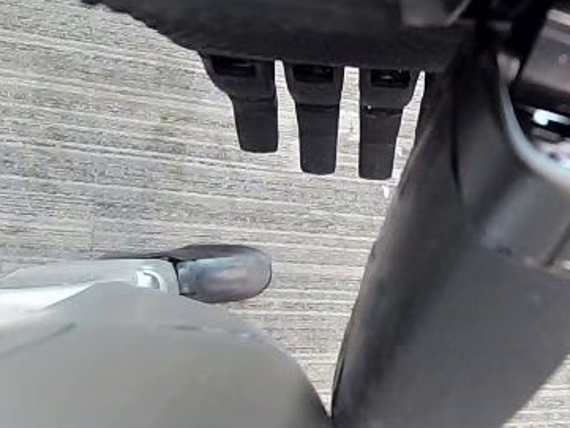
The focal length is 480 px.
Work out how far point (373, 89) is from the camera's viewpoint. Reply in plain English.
0.11 m, roughly.

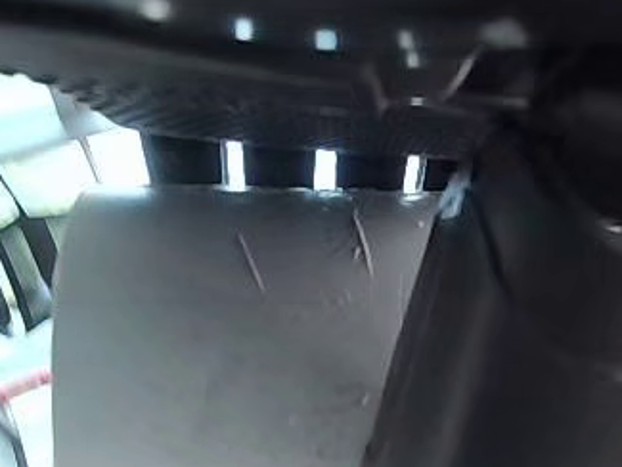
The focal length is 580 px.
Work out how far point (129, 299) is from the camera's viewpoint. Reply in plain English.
0.08 m, roughly.

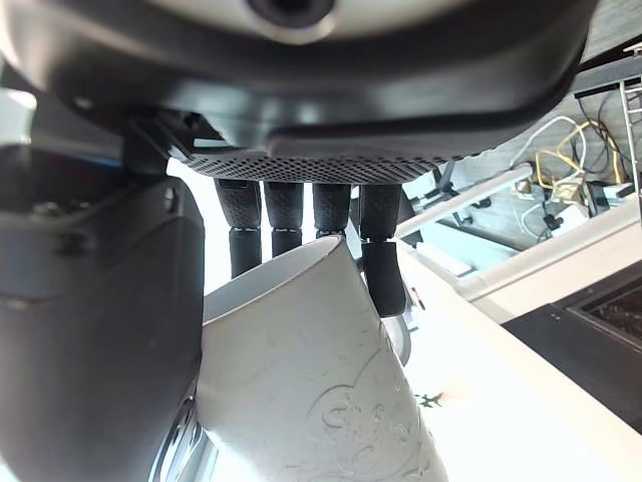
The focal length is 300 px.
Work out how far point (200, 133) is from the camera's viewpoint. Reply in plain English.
0.06 m, roughly.

